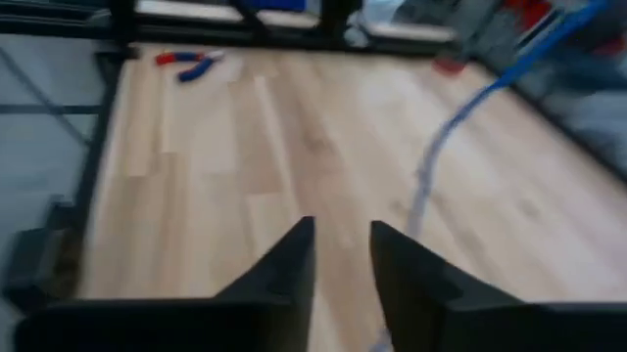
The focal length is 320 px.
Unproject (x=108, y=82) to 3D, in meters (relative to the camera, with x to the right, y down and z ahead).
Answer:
(-0.282, -0.130, 0.428)

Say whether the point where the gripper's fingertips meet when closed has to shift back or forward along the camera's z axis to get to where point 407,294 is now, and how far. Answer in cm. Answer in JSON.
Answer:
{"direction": "back", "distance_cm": 3.5}

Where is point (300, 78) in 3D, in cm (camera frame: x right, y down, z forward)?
(-2.5, -16.8, 53.4)

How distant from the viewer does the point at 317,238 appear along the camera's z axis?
1.052 feet

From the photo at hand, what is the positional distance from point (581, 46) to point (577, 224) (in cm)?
211.6

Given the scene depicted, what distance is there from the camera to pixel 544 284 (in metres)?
0.336

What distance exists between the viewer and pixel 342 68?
1.934 feet

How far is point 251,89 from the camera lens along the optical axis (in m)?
0.482

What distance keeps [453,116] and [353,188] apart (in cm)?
28.2

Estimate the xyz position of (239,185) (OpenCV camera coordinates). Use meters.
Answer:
(-0.083, 0.008, 0.348)

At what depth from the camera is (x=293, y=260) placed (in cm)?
7.3

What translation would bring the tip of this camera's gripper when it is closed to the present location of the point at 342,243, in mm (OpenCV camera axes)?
(17, 49, 213)

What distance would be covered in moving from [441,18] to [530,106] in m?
3.285

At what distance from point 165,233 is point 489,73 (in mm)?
744

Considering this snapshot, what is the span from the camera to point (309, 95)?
0.503 m

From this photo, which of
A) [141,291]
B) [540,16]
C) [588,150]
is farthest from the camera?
[540,16]

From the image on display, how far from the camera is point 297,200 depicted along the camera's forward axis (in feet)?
1.145

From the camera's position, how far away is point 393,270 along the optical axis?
0.082 meters

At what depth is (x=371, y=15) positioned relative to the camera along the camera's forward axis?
162.7cm

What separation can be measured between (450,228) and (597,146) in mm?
393

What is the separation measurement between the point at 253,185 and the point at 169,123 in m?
0.143

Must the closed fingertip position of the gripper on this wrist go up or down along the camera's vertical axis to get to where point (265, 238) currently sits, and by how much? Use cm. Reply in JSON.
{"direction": "down", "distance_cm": 4.0}

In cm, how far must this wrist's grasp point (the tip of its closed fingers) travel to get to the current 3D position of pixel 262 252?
20.4

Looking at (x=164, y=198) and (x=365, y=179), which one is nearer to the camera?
(x=164, y=198)

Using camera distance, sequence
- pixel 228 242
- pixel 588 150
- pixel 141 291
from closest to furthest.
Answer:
pixel 141 291
pixel 228 242
pixel 588 150

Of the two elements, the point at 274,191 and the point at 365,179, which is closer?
the point at 274,191

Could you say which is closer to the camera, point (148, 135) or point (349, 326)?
point (349, 326)
